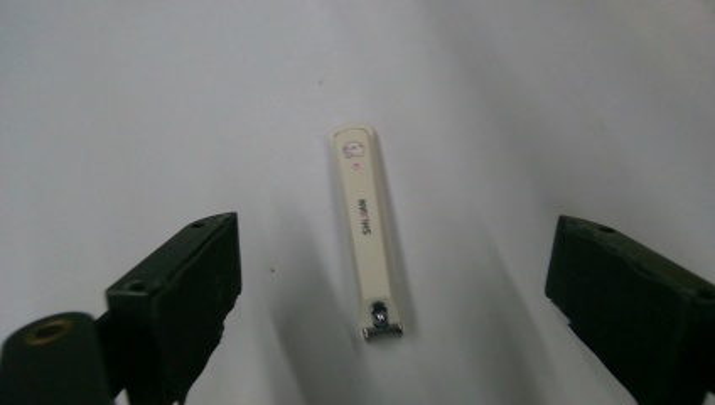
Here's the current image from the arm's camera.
From the lens, the spot at pixel (275,17) is about 15.4 centimeters away.
The depth of the spot at pixel (115,139) is 13.7 centimeters.
In camera coordinates, the spot at pixel (272,152) has a depth of 13.3 centimeters.
The spot at pixel (537,210) lies at roughly 12.2 centimeters from the camera.
The picture puts the spot at pixel (218,156) at a depth of 13.3 centimeters.
From where the picture was taken, the spot at pixel (93,113) is about 14.1 centimeters away.
